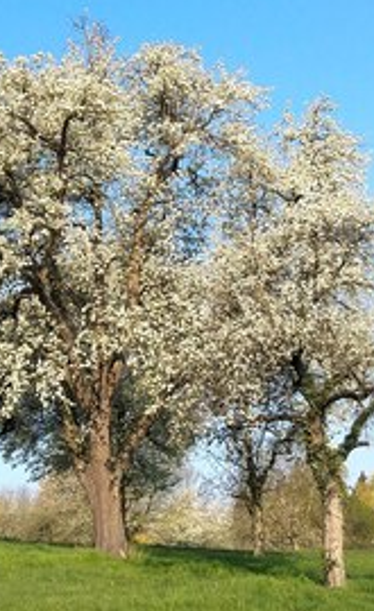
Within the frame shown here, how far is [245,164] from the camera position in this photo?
4178 centimetres

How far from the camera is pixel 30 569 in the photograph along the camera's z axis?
118 ft

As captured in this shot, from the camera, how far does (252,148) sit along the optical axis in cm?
4171

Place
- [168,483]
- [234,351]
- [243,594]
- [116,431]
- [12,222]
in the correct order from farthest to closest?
[168,483]
[116,431]
[12,222]
[234,351]
[243,594]

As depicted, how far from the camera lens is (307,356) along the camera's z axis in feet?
106

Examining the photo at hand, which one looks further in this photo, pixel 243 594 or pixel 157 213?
pixel 157 213

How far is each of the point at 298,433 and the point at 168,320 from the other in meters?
8.20

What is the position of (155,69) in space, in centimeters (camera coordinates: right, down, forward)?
(-117, -877, 4284)

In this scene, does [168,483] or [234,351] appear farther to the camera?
[168,483]

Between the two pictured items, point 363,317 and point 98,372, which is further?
point 98,372

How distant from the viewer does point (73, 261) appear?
135ft

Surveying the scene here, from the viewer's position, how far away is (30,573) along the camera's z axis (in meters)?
34.0

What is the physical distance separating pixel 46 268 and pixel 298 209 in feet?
35.9

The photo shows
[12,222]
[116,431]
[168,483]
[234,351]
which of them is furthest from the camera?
[168,483]

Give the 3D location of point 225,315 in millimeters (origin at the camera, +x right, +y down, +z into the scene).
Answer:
(1099, 275, 33811)

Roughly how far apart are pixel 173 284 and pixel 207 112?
6.66 m

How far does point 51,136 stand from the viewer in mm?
40002

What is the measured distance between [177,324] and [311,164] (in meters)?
7.08

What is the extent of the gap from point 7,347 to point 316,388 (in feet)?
38.0

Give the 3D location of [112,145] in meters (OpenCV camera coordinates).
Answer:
(-2.60, -5.55, 40.38)

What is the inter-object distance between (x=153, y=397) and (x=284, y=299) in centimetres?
1072

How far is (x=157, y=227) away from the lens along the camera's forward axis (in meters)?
42.3

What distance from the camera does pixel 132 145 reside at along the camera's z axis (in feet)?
137
